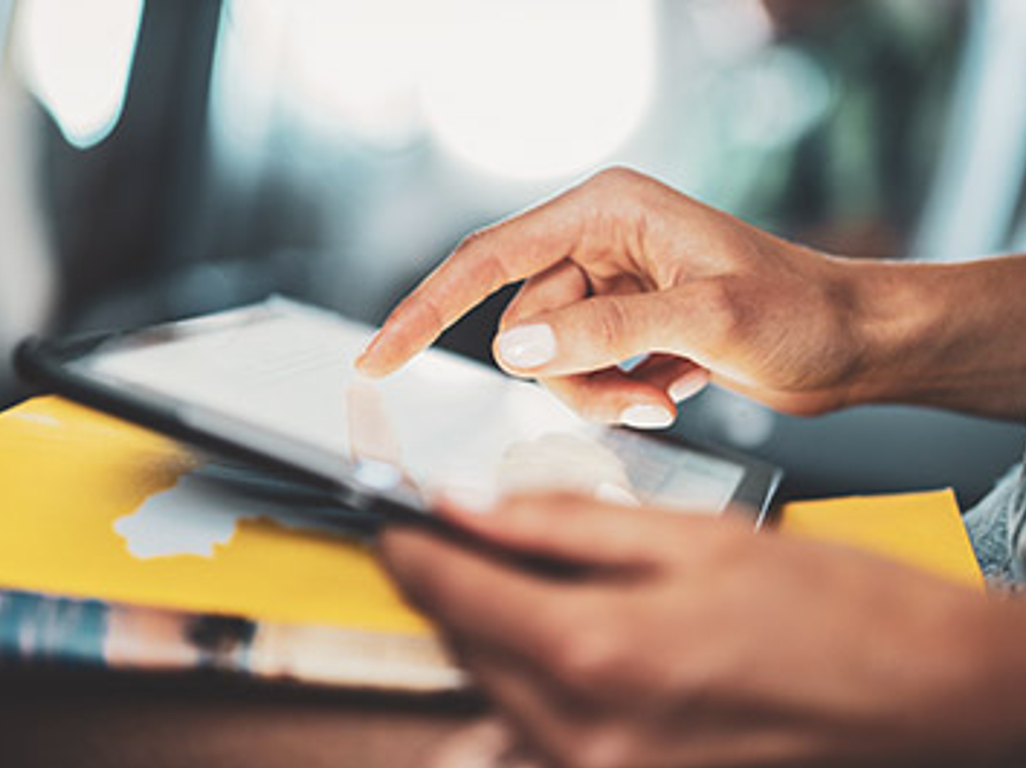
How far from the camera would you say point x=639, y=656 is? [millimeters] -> 173 millimeters
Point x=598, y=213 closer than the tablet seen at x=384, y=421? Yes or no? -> no
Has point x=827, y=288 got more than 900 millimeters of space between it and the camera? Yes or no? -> no
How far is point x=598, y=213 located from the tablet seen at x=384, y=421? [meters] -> 0.132 meters
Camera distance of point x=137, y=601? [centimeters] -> 21.0 centimeters
